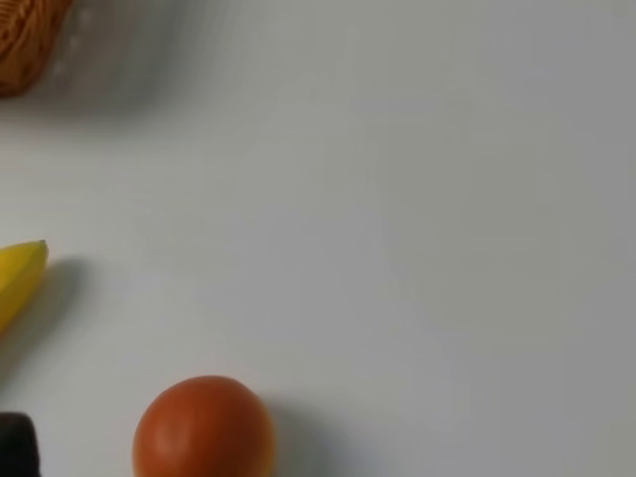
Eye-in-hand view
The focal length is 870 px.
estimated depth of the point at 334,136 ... 51.6 centimeters
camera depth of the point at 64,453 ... 43.8 centimeters
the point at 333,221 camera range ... 48.8 centimeters
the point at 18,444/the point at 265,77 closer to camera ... The point at 18,444
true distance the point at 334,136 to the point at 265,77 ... 6.3 centimeters
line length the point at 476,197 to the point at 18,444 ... 40.2 centimeters
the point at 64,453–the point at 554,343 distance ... 25.1 centimeters
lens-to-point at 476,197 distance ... 49.0 centimeters
